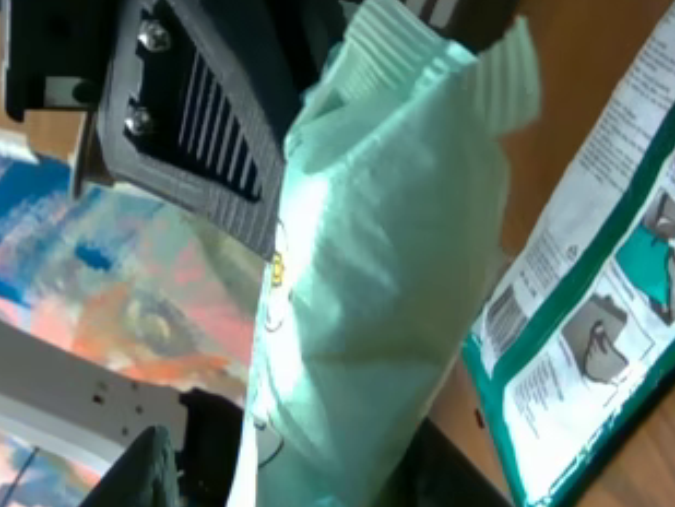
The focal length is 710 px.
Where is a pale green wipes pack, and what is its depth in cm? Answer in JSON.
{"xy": [394, 195], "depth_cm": 7.2}
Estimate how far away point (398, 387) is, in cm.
7.8
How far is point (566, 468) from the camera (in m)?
0.32
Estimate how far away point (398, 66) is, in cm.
8.6
